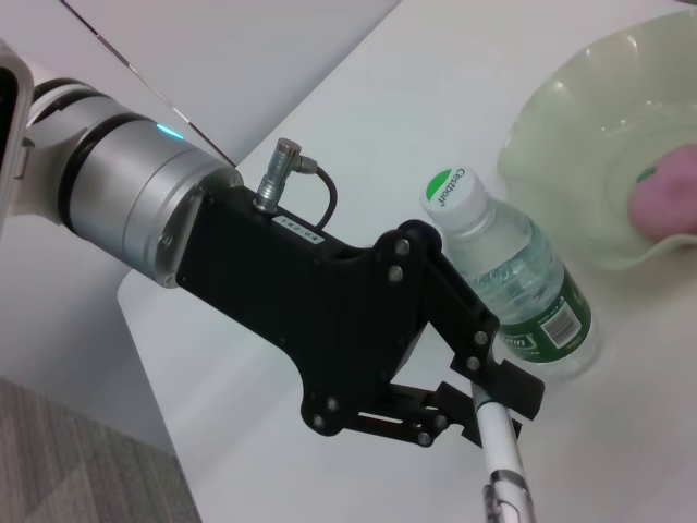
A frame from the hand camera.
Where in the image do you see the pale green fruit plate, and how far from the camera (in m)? (578,141), 0.527 m
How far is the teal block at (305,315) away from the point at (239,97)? Not visible
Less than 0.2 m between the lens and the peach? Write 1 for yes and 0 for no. 0
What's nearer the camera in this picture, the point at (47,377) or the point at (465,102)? The point at (465,102)
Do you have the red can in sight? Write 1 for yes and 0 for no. 0
